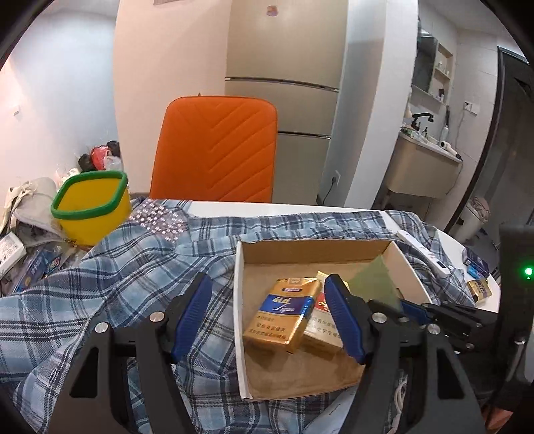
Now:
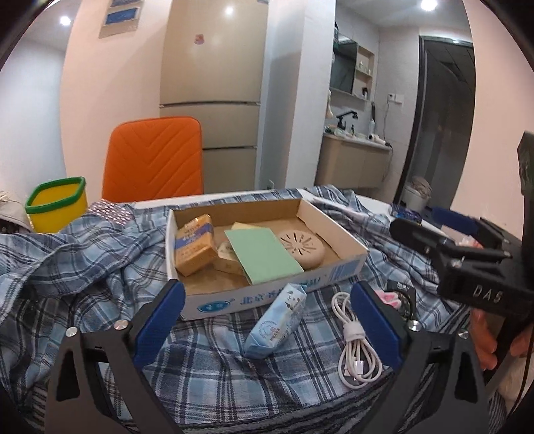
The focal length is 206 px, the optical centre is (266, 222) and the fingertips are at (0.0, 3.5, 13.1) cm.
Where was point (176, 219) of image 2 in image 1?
[244, 252]
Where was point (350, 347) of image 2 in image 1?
out of view
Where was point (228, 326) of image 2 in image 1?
[294, 410]
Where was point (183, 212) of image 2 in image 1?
[255, 246]
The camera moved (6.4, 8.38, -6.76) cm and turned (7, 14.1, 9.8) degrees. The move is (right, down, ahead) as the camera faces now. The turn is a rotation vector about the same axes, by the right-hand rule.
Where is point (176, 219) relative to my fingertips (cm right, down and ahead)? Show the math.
Match in image 1: (244, 252)
Lens distortion: small
With the camera's turn undone = (244, 252) rotated by (-7, -14.1, -9.8) degrees = (197, 289)
Disparity in y = 289 - 219 = 70 px
Pixels from centre = 289 - 222 = 67 px
Depth = (focal length * move down - pixels from centre * move ahead) / disparity = (206 * 8.38 - 67 * (-6.76)) / 70 = (1726.28 - (-452.92)) / 70 = 2179.2 / 70 = 31.1 cm
Right of the camera: about -14.6 cm
Down from the camera: about -0.5 cm
Offset = (right, down, depth) - fingertips = (-14.6, -0.5, 31.1) - (0.0, 3.5, 13.1) = (-14.6, -4.0, 18.0) cm
Between the fingers? no
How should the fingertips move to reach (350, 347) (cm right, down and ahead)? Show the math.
Match in image 1: out of view, so can't triangulate
Estimated depth: about 16.4 cm
Right of the camera: about 8.4 cm
Down from the camera: about 12.3 cm
Offset = (right, down, depth) - fingertips = (8.4, 12.3, 16.4) - (0.0, 3.5, 13.1) = (8.4, 8.8, 3.3) cm
Between the fingers? no
